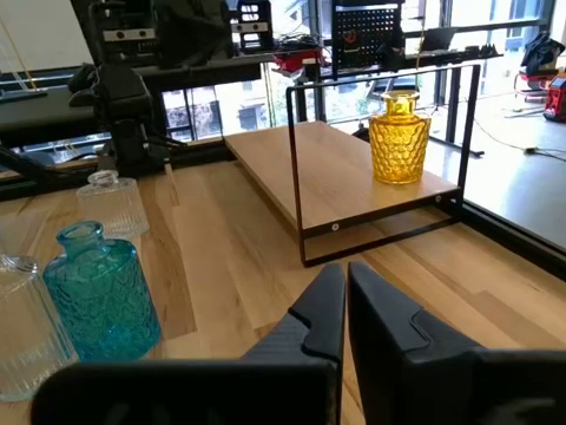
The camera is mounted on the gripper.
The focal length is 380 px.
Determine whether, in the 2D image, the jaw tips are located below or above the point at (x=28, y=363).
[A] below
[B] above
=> B
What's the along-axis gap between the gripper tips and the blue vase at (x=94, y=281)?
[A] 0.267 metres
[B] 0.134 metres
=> B
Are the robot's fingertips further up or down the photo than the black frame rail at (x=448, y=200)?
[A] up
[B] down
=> B
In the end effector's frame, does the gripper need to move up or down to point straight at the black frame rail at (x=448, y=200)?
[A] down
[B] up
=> A
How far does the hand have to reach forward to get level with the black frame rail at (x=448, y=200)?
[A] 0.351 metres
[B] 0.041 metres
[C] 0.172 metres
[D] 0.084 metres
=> A
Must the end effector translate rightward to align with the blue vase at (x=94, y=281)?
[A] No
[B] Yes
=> A
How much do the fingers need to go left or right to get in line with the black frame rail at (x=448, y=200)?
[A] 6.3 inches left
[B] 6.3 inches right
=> B
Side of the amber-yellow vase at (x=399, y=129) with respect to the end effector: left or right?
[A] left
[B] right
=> B
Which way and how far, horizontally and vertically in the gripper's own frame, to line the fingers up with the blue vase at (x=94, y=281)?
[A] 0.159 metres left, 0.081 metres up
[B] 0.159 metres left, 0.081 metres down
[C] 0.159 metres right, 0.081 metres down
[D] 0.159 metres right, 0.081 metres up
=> B
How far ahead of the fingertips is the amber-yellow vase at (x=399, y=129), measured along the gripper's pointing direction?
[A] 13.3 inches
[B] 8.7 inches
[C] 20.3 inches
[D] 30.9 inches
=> A
